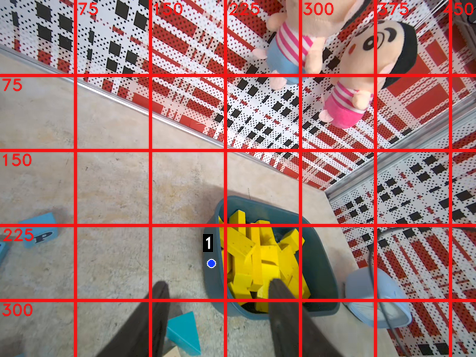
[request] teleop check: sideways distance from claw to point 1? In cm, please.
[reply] 0.9 centimetres left.
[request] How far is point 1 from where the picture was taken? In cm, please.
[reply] 27.5 centimetres.
